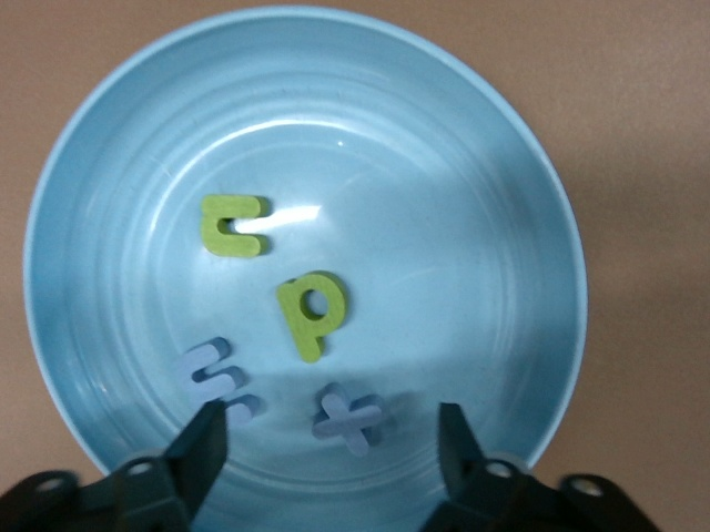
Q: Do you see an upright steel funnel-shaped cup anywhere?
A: No.
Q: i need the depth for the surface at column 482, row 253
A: 15.7 cm.
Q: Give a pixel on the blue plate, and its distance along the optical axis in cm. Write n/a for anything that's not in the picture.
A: column 444, row 222, 15.8 cm
